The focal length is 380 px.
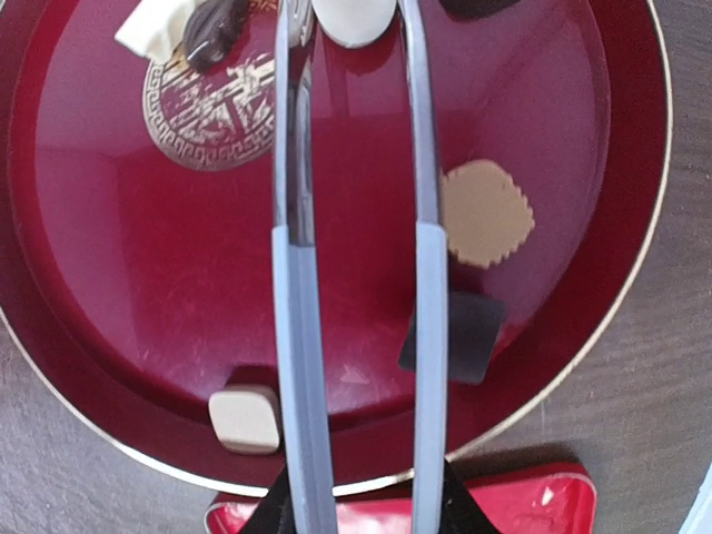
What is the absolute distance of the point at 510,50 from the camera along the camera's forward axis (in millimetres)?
107

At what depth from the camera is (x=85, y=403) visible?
0.419ft

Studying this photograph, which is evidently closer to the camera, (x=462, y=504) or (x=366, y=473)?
(x=462, y=504)

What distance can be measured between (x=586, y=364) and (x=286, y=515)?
4.67 inches

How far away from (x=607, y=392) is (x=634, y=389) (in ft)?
0.048

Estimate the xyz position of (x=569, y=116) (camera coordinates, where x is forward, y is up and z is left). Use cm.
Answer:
(10.9, 5.1, -7.1)

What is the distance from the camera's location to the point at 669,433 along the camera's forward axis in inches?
4.92

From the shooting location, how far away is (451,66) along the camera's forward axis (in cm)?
11.1

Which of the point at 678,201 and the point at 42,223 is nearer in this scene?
the point at 678,201

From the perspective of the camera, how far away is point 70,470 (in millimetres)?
169

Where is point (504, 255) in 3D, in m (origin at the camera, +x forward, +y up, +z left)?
(0.100, 0.003, -0.040)

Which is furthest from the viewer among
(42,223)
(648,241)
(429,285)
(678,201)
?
(42,223)

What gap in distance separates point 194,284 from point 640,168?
0.160 metres

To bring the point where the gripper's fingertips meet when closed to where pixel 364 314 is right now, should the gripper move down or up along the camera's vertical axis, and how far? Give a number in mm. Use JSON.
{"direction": "up", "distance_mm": 38}

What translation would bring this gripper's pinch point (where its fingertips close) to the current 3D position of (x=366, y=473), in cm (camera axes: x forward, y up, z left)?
(2.3, -1.6, 0.0)

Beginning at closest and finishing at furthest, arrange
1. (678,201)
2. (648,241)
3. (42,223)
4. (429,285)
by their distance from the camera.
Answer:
(429,285)
(648,241)
(678,201)
(42,223)

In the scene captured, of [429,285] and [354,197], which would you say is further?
[354,197]

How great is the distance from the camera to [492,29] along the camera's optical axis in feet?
0.350

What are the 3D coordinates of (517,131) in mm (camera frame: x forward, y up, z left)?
(112, 44, -52)

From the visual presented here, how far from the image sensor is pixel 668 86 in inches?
3.14

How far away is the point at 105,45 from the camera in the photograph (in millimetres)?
124

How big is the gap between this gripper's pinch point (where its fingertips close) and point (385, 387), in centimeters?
4.0

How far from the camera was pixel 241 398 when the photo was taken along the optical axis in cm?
12.7

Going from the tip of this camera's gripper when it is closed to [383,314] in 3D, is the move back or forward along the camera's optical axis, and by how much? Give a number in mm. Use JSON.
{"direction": "forward", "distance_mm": 34}

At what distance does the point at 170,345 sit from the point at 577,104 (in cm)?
17.9

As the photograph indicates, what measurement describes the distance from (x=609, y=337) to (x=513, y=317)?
0.045 metres

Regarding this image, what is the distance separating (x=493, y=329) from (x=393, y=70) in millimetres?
88
